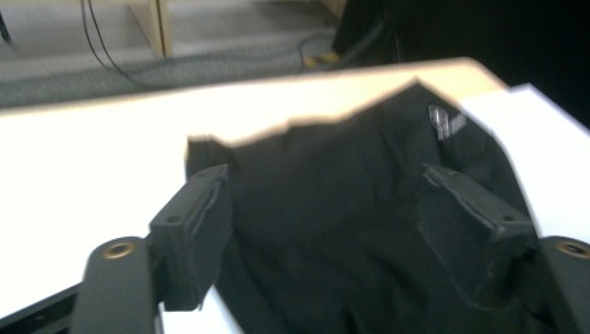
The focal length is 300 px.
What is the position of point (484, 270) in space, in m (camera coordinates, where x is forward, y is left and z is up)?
(0.068, -0.043, -0.023)

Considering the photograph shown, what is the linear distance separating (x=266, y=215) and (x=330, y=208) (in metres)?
0.053

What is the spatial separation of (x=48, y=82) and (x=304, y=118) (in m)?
1.229

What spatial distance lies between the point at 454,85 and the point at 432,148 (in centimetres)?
19.8

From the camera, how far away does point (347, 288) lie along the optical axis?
20.8cm

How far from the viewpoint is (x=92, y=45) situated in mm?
1263

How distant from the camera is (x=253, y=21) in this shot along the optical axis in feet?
5.385

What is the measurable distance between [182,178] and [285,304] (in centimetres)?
11.8

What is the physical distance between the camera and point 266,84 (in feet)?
1.174

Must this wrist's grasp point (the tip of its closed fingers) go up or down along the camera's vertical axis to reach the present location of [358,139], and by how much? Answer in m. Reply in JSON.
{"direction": "up", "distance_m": 0.035}

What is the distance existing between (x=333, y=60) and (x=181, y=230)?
161.8 cm

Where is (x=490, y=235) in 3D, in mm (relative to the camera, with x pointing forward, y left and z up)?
(67, -43, -15)

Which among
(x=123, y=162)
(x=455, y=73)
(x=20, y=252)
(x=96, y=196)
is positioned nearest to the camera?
(x=20, y=252)

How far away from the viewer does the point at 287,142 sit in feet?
0.924

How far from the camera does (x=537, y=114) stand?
0.414 m

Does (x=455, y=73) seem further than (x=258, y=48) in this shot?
No

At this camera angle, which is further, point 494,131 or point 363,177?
point 494,131

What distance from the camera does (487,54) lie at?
38.35 inches

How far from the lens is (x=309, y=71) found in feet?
4.849

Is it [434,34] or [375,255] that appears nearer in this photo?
[375,255]

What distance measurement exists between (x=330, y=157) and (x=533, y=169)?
0.245 meters

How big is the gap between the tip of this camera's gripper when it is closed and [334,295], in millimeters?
122

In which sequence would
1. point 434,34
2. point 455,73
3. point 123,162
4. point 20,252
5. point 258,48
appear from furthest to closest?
1. point 258,48
2. point 434,34
3. point 455,73
4. point 123,162
5. point 20,252

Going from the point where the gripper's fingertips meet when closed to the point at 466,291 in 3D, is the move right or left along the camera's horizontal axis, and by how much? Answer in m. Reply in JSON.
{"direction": "right", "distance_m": 0.032}

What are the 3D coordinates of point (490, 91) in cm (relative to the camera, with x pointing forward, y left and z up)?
(46.2, -30.1, 11.7)

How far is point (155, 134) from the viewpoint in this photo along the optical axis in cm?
27.5

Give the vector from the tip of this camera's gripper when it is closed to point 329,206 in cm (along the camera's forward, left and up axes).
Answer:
(13.2, -1.8, -2.5)
